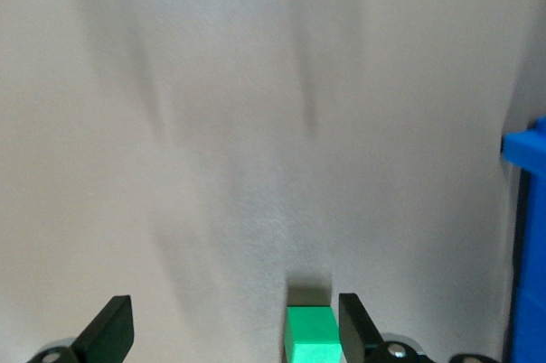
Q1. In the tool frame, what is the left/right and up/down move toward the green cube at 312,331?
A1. right 4.8 centimeters, down 5.6 centimeters

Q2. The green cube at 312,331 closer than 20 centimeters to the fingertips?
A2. yep

